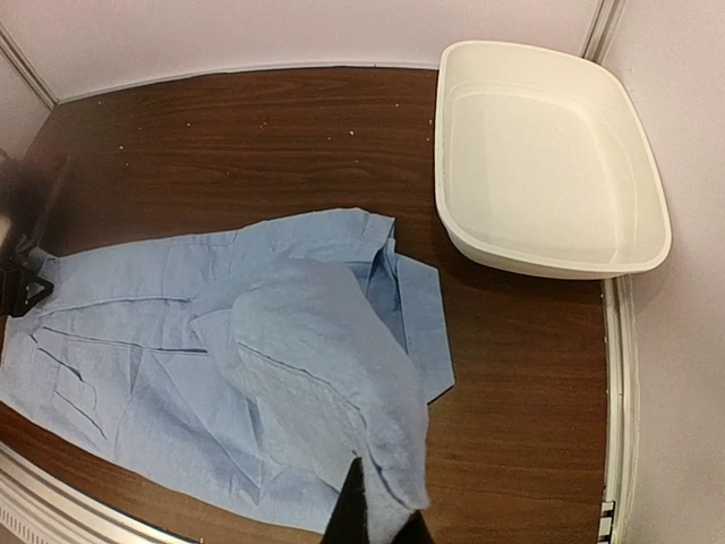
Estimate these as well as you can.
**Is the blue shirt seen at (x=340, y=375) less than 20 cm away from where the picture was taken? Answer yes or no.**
yes

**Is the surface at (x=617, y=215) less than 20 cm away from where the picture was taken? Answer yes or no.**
no

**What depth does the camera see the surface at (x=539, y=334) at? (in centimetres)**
37.9 cm.

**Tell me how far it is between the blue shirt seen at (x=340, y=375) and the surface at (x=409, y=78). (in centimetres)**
Looks like 56.3 cm.

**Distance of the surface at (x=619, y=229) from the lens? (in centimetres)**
Its depth is about 41.6 cm.

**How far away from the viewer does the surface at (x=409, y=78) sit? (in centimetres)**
Approximately 55.9 cm.

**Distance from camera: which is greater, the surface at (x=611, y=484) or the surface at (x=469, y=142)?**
The surface at (x=469, y=142) is farther.

